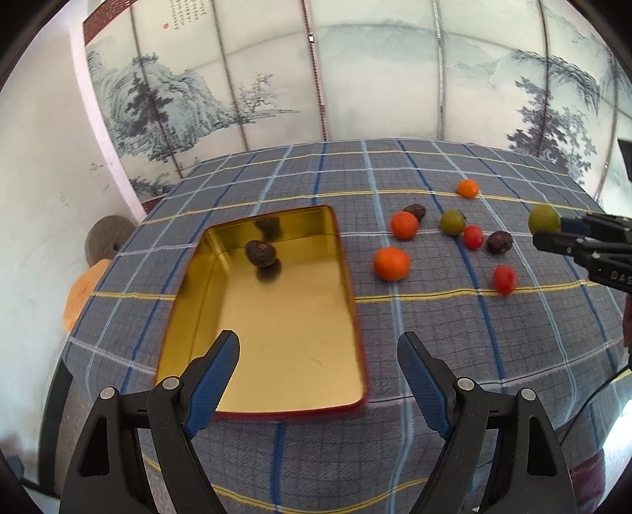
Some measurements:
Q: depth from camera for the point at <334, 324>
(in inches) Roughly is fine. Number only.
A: 9
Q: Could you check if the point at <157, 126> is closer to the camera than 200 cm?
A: yes
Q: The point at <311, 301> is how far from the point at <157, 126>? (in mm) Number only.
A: 1474
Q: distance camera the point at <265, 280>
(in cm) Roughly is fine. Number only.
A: 29
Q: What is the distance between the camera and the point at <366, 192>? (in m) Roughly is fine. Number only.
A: 0.40
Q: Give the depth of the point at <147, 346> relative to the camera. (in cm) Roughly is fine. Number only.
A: 24
